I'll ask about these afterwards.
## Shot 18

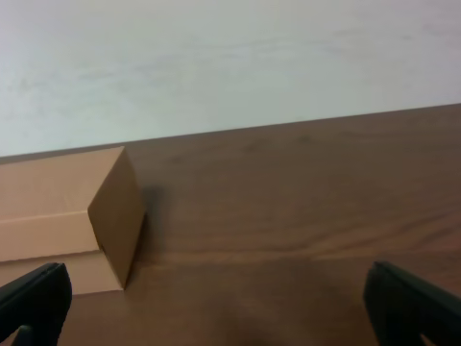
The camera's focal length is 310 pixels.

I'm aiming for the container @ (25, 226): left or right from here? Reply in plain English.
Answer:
left
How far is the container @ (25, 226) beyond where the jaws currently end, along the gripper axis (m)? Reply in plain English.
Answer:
0.146 metres from the fingertips.
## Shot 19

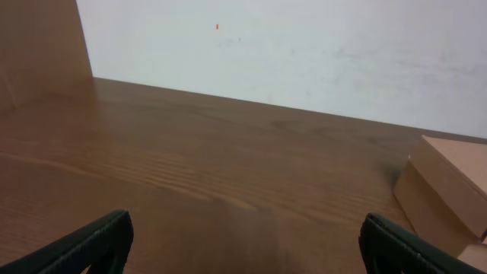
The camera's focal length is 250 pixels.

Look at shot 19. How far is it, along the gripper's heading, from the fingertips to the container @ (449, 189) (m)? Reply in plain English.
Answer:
0.143 metres ahead.
